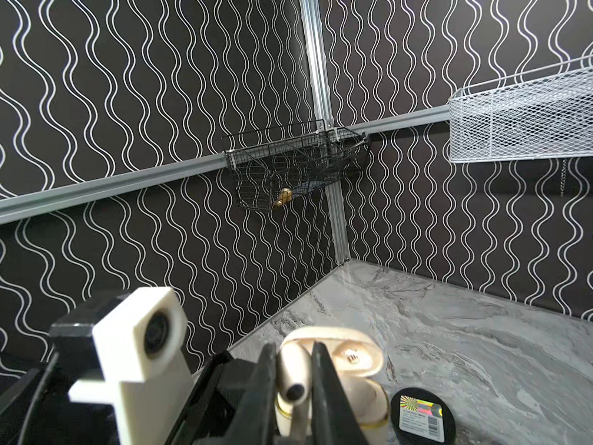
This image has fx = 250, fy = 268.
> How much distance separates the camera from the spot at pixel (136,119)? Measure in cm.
The camera is 45.1 cm from the spot at pixel (136,119).
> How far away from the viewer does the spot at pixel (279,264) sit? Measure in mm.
734 mm.
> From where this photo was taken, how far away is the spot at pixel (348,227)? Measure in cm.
Around 87.7 cm.
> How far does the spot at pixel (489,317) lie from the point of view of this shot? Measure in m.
The camera is 0.520 m from the spot at pixel (489,317).
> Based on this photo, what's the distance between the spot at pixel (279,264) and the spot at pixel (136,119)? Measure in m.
About 0.473 m apart.
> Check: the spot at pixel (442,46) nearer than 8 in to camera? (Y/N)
N.
